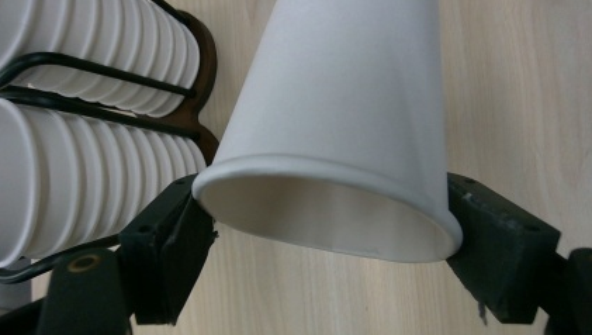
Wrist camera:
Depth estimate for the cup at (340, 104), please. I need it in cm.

5.9 cm

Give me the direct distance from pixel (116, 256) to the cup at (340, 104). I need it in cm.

5.6 cm

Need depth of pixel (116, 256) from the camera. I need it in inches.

2.5 in

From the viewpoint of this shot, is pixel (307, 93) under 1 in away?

no

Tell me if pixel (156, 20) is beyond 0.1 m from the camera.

yes

